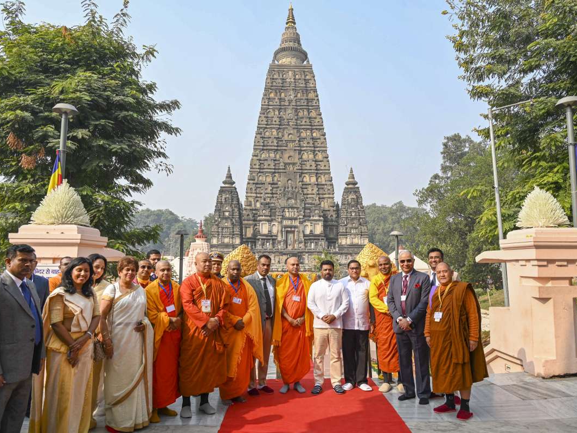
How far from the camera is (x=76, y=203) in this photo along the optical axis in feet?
20.3

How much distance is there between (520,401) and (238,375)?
3.30 m

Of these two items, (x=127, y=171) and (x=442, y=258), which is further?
(x=127, y=171)

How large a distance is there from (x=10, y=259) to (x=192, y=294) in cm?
187

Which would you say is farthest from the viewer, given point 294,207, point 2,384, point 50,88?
point 294,207

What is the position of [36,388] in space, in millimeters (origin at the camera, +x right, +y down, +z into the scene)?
(-2278, 1555, 3941)

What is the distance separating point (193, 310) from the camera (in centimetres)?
484

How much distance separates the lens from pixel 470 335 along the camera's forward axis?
457 centimetres

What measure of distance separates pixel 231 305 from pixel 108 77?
1062cm

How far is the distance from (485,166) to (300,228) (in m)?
19.2

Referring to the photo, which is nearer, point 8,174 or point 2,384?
point 2,384

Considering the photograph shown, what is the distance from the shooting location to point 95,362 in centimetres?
460

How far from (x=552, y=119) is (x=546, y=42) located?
251 centimetres

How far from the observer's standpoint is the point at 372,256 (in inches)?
327

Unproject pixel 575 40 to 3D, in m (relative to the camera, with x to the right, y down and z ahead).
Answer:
(8.10, -4.96, 11.87)

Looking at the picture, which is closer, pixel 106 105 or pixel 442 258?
pixel 442 258

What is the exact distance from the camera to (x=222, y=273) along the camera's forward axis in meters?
9.24

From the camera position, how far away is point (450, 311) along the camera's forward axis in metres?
4.67

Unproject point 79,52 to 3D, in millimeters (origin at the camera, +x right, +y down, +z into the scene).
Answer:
(-6417, -5054, 13405)

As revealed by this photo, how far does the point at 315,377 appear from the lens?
575cm

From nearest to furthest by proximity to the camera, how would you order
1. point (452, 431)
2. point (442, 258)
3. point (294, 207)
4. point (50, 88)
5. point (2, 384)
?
point (2, 384) → point (452, 431) → point (442, 258) → point (50, 88) → point (294, 207)

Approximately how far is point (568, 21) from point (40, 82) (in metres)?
15.4

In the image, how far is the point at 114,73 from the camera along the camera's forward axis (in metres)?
13.6
